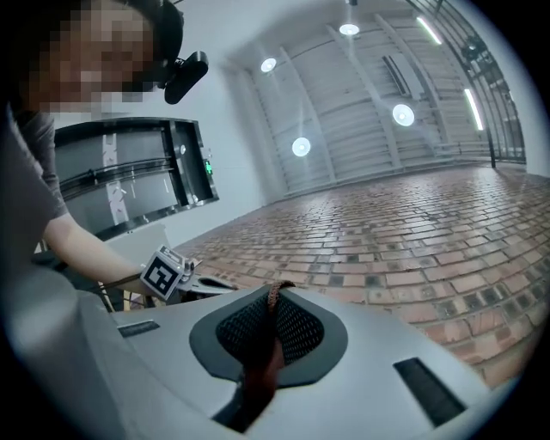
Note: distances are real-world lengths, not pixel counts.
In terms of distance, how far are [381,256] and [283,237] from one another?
2.023ft

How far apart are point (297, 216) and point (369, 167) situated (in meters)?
3.43

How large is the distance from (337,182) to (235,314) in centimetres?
411.1

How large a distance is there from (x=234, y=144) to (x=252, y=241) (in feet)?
10.73

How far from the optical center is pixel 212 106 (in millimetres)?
2671

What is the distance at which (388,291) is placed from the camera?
0.844 feet

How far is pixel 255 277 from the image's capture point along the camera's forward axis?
0.54m

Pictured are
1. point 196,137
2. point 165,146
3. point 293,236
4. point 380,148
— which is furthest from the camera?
point 380,148

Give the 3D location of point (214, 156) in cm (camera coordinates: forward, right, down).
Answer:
(273.7, -144.3, -147.0)

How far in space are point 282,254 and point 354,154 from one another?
406.3 centimetres

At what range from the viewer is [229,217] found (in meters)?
2.93

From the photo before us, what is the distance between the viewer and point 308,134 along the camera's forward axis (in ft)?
11.98

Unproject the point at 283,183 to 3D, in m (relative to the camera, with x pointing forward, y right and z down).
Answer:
(4.416, 0.266, -1.235)

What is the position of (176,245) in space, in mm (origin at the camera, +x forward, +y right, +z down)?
(1946, -1743, 465)

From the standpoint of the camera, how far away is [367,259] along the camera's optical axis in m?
0.41

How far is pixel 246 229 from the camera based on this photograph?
58.30 inches

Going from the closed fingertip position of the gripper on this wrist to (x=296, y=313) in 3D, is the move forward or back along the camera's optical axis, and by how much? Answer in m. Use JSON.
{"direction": "back", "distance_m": 0.027}

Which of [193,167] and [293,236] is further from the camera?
[193,167]

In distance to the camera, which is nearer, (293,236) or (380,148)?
(293,236)

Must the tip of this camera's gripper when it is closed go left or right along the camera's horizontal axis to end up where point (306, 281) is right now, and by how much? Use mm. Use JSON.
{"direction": "right", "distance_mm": 116}

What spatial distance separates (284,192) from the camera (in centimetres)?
440.3

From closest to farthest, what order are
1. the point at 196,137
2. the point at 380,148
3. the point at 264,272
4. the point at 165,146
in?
1. the point at 264,272
2. the point at 165,146
3. the point at 196,137
4. the point at 380,148

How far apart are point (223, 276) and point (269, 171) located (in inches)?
158.40

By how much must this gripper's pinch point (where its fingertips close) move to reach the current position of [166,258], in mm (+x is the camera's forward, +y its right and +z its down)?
(81, -188, 17)

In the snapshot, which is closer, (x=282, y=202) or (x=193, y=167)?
(x=193, y=167)

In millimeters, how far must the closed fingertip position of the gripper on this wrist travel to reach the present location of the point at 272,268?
493

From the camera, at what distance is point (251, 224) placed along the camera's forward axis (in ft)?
5.60
